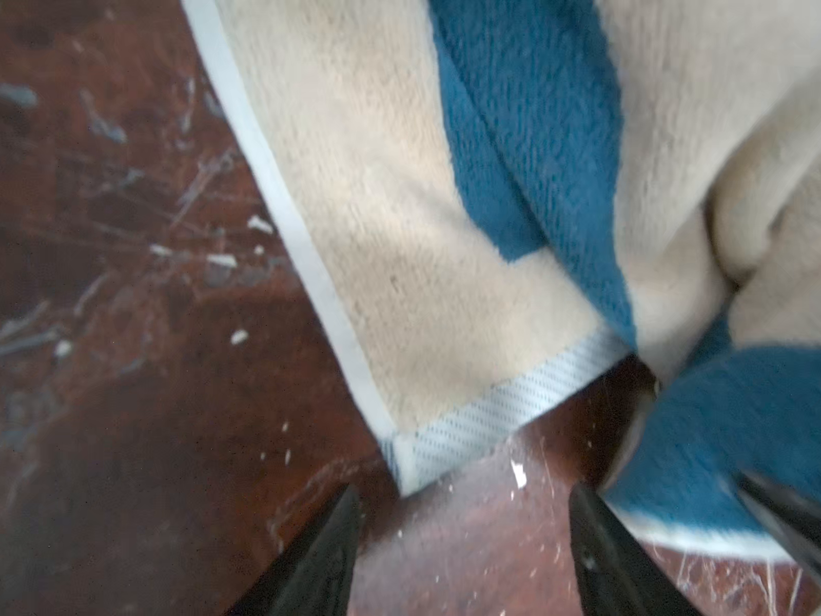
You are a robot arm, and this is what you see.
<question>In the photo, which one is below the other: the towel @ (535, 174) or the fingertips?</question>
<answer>the fingertips</answer>
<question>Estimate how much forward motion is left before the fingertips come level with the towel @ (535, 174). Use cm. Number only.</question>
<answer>3.2</answer>
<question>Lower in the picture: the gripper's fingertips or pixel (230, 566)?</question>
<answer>pixel (230, 566)</answer>
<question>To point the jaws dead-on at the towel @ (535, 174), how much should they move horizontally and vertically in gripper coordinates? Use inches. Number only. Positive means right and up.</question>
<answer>(0.8, 3.0)</answer>
